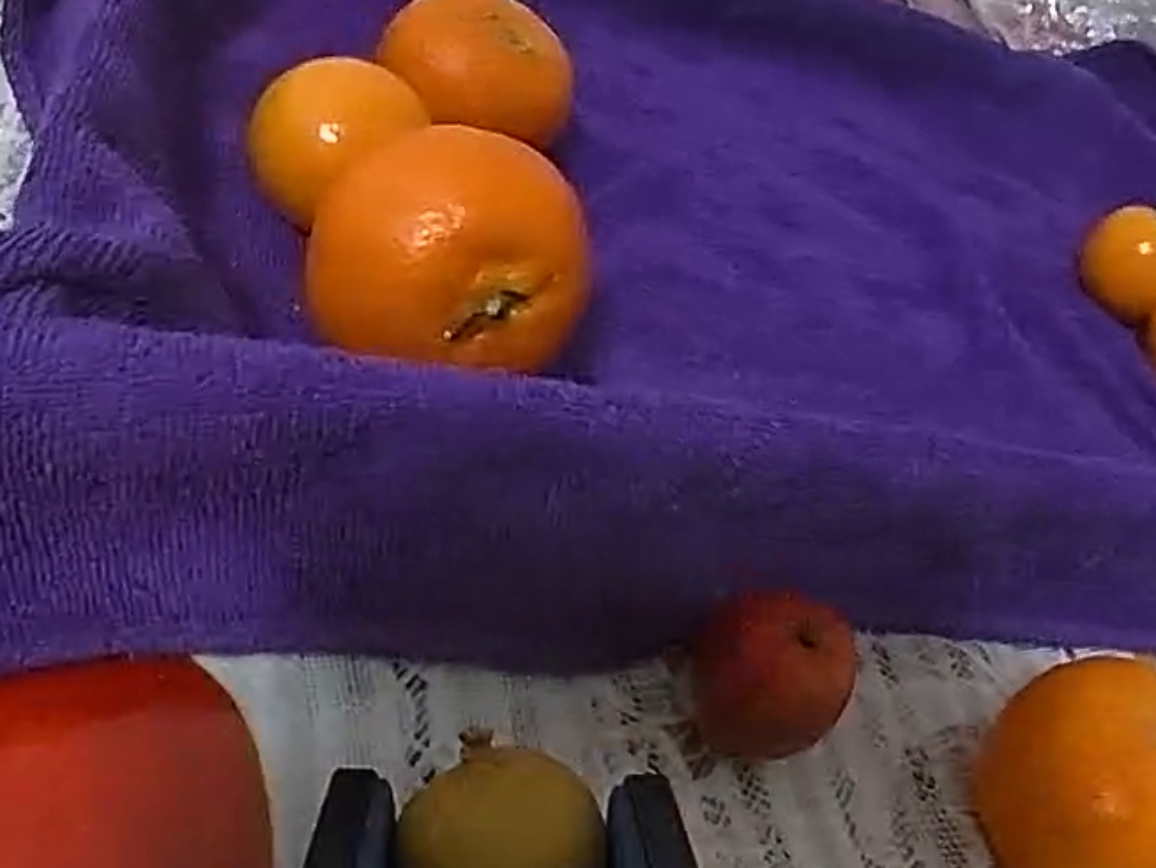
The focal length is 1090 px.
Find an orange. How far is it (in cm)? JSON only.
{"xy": [449, 248], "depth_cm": 14.4}
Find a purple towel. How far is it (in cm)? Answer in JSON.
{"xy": [844, 377], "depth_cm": 21.0}
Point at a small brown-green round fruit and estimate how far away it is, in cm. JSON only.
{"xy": [499, 838], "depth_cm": 10.8}
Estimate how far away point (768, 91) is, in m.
0.295
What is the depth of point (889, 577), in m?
0.158
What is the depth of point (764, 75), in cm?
29.8
